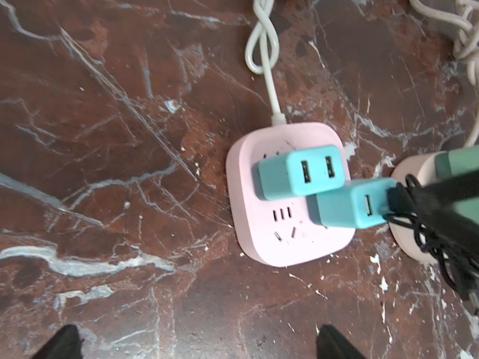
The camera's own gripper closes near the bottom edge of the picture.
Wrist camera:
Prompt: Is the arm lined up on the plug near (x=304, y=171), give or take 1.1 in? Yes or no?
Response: no

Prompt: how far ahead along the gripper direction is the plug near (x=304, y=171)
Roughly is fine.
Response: ~9 cm

